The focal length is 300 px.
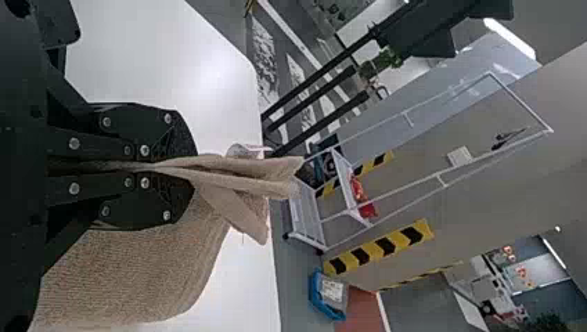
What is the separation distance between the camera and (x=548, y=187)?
65.54 inches

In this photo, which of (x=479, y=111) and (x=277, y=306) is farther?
(x=479, y=111)

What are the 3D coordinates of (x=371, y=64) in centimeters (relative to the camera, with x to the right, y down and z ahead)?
(236.4, -322.7, 962.6)

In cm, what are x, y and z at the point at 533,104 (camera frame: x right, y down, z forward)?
(141.8, -36.3, 179.1)

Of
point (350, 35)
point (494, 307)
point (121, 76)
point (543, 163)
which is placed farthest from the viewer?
point (350, 35)

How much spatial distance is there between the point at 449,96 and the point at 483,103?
255 millimetres

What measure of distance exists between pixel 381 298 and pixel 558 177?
1.829m

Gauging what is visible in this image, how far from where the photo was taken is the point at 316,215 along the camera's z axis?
2357 mm

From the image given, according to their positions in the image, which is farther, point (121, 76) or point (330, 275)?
point (330, 275)

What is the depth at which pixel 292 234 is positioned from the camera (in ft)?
6.469

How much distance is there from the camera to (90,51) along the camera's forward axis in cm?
37.9

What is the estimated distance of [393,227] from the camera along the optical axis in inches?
78.40

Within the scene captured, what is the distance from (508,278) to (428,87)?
36.419 ft

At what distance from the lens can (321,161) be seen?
2711mm

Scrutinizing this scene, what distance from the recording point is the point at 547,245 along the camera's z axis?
388.68 inches

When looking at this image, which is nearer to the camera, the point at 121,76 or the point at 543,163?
the point at 121,76

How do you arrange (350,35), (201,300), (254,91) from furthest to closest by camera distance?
(350,35) > (254,91) > (201,300)

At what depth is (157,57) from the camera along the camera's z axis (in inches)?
19.09

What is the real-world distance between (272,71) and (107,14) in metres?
3.240

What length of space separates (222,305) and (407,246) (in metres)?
1.796

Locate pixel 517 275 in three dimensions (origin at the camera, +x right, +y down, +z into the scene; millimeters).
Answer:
(7516, 3823, 10216)

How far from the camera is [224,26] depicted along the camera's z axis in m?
3.087

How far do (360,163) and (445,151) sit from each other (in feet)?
2.081
